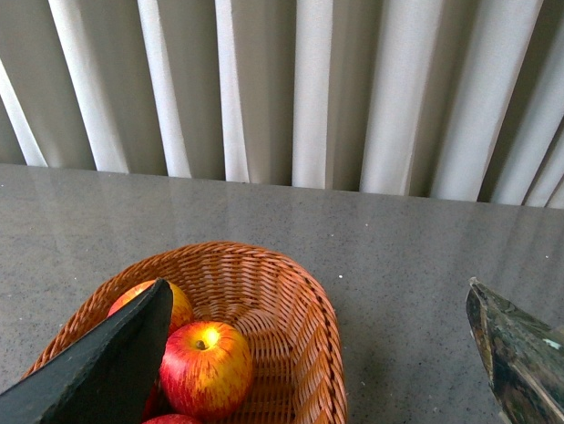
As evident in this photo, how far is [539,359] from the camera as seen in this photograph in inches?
2.83

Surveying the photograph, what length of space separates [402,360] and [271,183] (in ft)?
1.395

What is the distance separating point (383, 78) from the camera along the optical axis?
570 millimetres

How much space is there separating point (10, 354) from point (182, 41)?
479mm

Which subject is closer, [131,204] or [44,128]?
[131,204]

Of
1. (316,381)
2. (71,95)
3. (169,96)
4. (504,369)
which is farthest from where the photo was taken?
(71,95)

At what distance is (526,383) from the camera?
0.248ft

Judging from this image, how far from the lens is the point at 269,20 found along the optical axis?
21.52 inches

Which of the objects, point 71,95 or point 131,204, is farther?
point 71,95

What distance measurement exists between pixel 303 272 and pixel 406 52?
374 mm

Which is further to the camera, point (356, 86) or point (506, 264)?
point (356, 86)

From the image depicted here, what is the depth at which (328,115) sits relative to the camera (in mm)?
595

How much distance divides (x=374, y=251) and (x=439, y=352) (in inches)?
6.91

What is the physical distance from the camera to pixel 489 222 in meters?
0.593

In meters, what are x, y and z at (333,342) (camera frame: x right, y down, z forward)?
(0.041, 0.104, 0.289)

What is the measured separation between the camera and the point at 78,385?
0.062 meters

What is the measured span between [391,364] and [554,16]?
1.712 ft

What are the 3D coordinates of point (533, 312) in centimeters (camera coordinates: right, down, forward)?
(29.5, 11.8, 42.1)

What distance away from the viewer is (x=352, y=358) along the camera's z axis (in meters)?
0.363

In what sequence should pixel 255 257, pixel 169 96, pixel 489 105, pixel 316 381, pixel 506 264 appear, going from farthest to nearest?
pixel 169 96 → pixel 489 105 → pixel 506 264 → pixel 255 257 → pixel 316 381

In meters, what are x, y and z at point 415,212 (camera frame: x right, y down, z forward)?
(0.229, 0.000, 0.620)

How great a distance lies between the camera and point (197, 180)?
71.1cm

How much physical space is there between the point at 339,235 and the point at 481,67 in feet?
1.075
